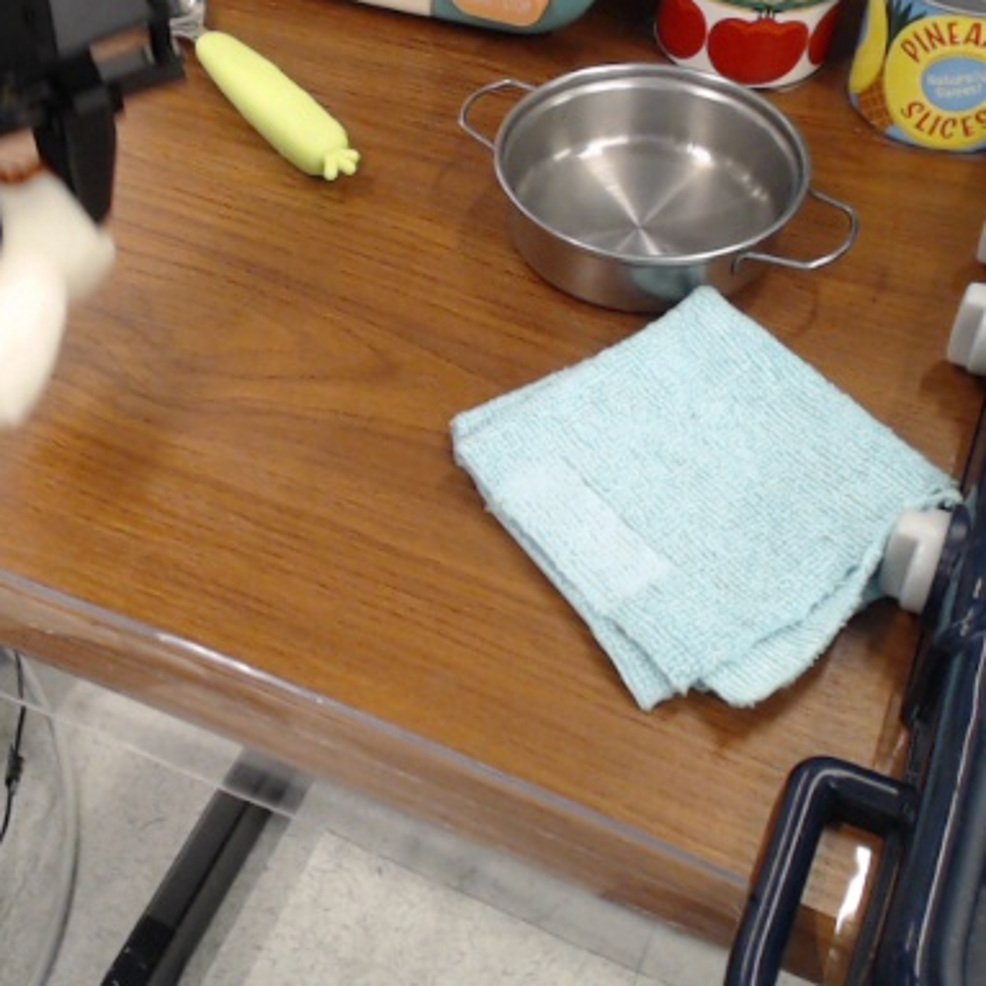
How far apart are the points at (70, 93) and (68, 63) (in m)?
0.008
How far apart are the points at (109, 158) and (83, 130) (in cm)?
1.5
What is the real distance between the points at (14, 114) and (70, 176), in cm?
3.2
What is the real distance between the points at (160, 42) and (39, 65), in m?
0.04
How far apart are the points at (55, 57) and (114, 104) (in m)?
0.02
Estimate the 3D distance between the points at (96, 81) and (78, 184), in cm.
3.5
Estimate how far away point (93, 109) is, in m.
0.42
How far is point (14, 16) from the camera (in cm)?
39.0
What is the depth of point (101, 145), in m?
0.43
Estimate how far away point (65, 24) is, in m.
0.41
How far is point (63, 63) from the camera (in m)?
0.42
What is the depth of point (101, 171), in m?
0.44
